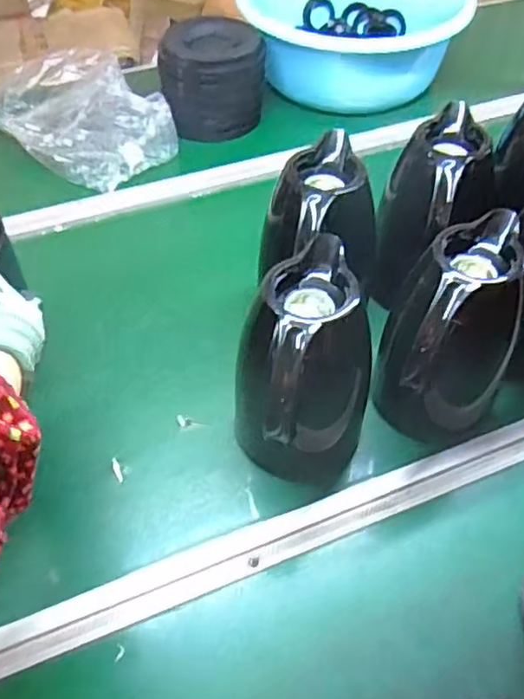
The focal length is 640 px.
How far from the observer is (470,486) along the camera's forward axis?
0.634 metres

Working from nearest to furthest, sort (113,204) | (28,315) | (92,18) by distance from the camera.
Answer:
(28,315), (113,204), (92,18)

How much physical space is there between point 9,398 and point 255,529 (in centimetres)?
29.1

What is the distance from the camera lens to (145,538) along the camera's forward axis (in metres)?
0.602

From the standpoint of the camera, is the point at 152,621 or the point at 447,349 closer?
the point at 152,621

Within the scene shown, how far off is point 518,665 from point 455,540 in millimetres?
118

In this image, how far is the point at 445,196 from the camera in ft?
2.076

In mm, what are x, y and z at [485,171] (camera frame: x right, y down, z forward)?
(234, -185, 683)

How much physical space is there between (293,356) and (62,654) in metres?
0.308

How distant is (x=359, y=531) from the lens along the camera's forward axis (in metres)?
0.597

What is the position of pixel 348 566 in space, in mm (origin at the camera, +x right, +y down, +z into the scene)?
(79, 198, 570)

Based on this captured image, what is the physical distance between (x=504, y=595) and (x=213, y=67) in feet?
2.659

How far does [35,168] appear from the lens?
108.5 cm

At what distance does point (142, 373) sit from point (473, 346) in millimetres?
350

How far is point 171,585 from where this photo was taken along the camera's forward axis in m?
0.562

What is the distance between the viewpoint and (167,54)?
0.976 metres

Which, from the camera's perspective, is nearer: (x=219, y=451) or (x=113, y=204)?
(x=219, y=451)

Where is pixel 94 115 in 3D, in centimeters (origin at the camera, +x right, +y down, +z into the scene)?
(-24.1, -33.6, 96.2)

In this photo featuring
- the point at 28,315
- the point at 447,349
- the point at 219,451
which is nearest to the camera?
the point at 28,315

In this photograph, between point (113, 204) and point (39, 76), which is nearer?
point (113, 204)

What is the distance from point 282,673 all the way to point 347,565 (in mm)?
114

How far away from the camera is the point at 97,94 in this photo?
968 mm

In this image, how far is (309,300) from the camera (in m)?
0.540
